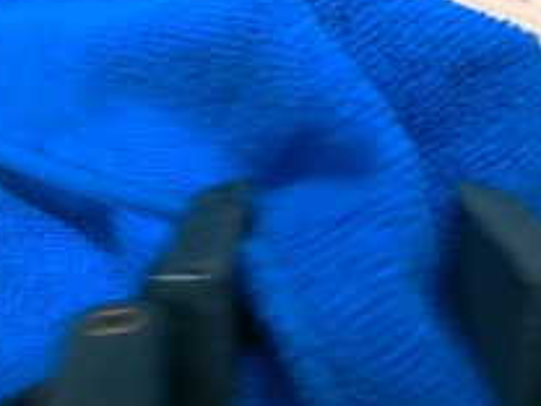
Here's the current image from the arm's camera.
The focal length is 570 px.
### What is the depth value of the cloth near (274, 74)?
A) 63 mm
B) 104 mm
B

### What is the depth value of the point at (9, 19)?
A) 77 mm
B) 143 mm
B

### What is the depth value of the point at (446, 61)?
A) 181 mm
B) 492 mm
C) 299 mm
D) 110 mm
D

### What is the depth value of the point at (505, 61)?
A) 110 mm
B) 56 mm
A

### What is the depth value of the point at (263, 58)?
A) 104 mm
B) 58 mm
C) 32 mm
A

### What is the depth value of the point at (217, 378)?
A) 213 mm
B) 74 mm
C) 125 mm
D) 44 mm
B

